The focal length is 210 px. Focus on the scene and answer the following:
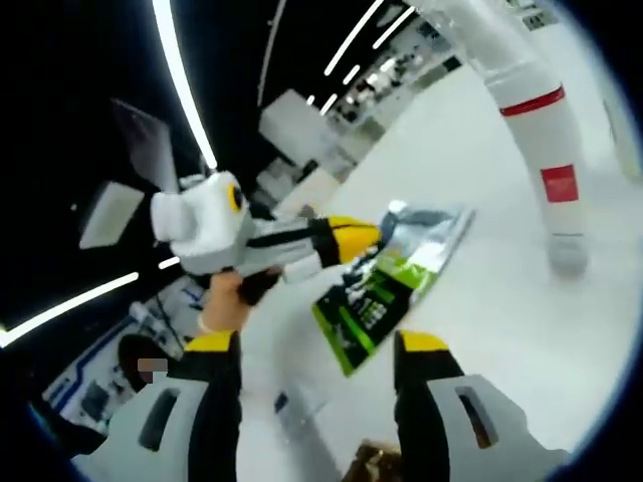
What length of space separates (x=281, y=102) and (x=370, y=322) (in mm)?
4750

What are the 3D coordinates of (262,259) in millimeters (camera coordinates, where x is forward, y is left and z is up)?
(168, 45, -15)

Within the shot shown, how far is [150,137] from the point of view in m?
0.50

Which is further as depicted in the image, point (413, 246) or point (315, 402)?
point (413, 246)

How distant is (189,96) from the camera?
5.640ft

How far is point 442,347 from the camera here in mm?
75

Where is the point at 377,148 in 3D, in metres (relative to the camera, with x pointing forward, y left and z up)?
(0.585, -0.176, 0.280)

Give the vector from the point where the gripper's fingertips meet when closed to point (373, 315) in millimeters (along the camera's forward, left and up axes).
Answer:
(28, -31, -3)

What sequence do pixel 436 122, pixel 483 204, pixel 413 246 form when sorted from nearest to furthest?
1. pixel 483 204
2. pixel 413 246
3. pixel 436 122

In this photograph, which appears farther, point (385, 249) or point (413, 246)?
point (385, 249)

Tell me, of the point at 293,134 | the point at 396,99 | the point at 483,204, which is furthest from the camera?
the point at 293,134

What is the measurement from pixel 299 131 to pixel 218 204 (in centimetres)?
438.4

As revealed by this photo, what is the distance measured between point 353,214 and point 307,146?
4122 millimetres

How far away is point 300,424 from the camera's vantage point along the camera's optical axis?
0.12 meters

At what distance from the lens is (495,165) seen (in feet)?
0.44

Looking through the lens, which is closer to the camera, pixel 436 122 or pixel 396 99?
pixel 436 122

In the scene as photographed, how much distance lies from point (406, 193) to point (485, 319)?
0.653ft

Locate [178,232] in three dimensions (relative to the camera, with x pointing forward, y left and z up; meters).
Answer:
(0.134, 0.104, 0.006)

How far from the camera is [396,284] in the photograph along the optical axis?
0.16 metres

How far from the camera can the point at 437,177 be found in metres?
0.21

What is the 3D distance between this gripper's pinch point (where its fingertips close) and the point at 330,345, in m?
0.06

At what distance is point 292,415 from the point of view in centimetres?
13.3

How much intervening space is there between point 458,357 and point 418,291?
6.1cm

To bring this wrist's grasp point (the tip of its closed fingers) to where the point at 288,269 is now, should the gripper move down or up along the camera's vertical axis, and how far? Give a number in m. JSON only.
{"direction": "up", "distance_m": 0.032}

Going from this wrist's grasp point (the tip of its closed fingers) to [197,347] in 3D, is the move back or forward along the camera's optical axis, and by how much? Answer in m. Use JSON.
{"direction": "back", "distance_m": 0.046}

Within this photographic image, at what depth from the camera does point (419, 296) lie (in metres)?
0.13

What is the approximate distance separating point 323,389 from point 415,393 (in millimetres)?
108
